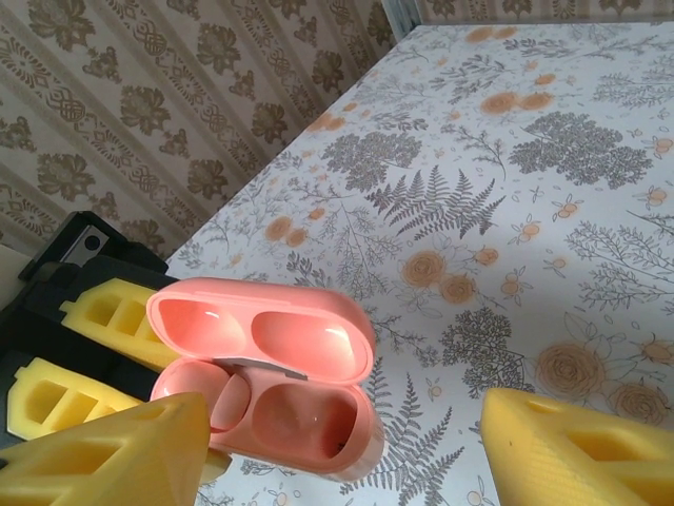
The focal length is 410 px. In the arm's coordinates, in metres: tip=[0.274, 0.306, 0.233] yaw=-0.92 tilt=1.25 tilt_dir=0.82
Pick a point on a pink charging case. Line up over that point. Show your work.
Pink charging case: at (277, 355)
Going straight down, the gripper lands at: (345, 409)
Gap right in the image ≈ -0.011 m
Gap up in the image ≈ 0.010 m
Image right, in the arm's axes = (cos(yaw), sin(yaw)) = (cos(-0.92), sin(-0.92)) = (0.606, -0.796)
Image up, in the arm's axes = (-sin(yaw), cos(yaw)) = (0.796, 0.606)
Move = gap right × image right + gap up × image up = -0.011 × (0.606, -0.796) + 0.010 × (0.796, 0.606) = (0.001, 0.015) m
New position = tip + move = (0.274, 0.306) + (0.001, 0.015) = (0.275, 0.321) m
Distance to move = √(0.001² + 0.015²) = 0.015 m
Already lined up (within 0.02 m)? 0.015 < 0.02, so yes
